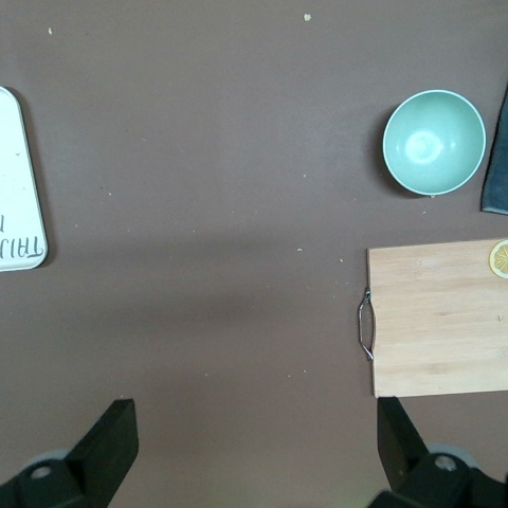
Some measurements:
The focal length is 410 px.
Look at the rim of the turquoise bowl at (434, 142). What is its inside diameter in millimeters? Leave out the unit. 120
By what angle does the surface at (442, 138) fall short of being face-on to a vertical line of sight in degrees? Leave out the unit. 16
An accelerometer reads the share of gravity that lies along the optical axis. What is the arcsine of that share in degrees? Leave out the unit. 79
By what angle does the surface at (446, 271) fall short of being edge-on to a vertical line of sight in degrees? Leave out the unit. 90
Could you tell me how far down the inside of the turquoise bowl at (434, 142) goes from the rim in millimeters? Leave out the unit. 36
